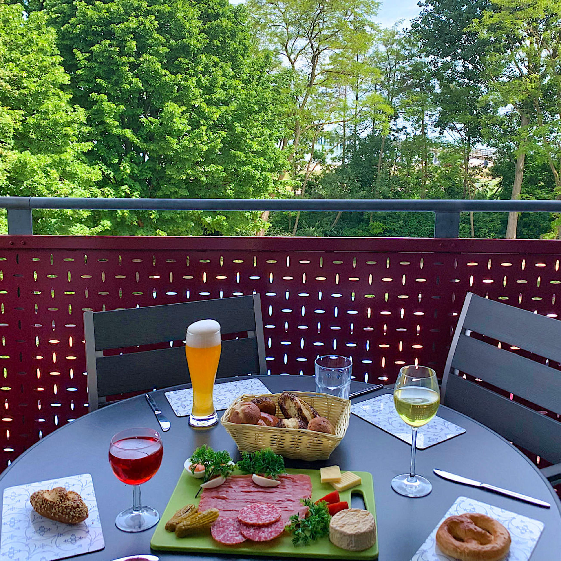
Prompt: How far are the glass of white wine at pixel x=414, y=415 and the spot at pixel x=253, y=352 from each other? Roughly is fine.
Response: about 0.8m

Prompt: Which is closer to the camera if you compare the wheat beer glass at pixel x=203, y=369 and the spot at pixel x=253, y=352?
Response: the wheat beer glass at pixel x=203, y=369

Prompt: need distance the table knife at pixel x=489, y=488 to the spot at pixel x=215, y=460
Roughly is fine.
Response: about 0.5m

Prompt: Please tell me the depth of the sliced ham at pixel x=257, y=495 as seen from the camera. Roughly is fine.
Response: about 1.3m

Prompt: Quick one: depth of the wicker basket at pixel x=293, y=437? Roughly is fine.
Response: about 1.4m

Prompt: How far does the camera sit from the table knife at pixel x=489, y=488? Roughly is fine.
Response: about 1.3m

Prompt: Along the viewing direction, how far away is the glass of white wine at pixel x=414, y=415? Roughly is fine.
Response: about 1.4m

Prompt: Need depth of the spot at pixel x=101, y=378 from the camera. Roughly is fine.
Response: about 1.8m

